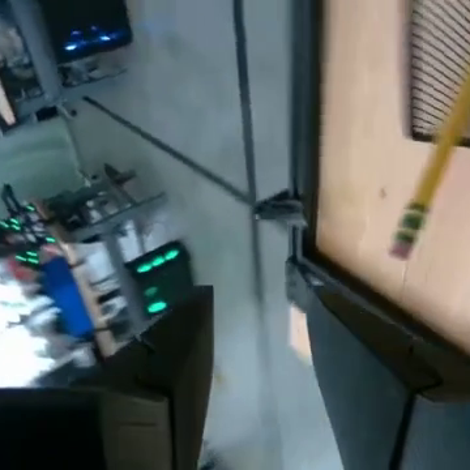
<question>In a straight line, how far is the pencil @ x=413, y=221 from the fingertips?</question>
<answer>78mm</answer>
